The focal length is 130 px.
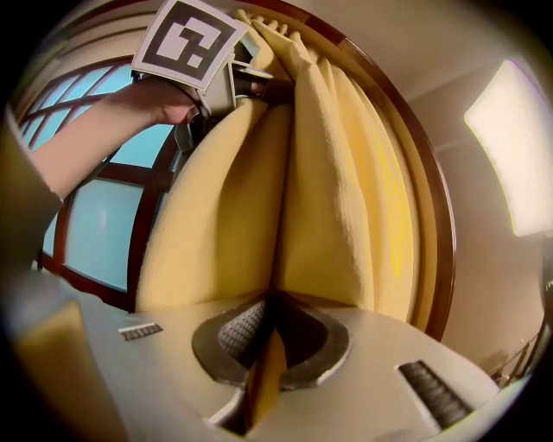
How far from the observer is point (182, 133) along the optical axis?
11.7 centimetres

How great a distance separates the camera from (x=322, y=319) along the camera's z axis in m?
0.06

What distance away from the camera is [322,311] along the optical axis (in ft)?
0.23
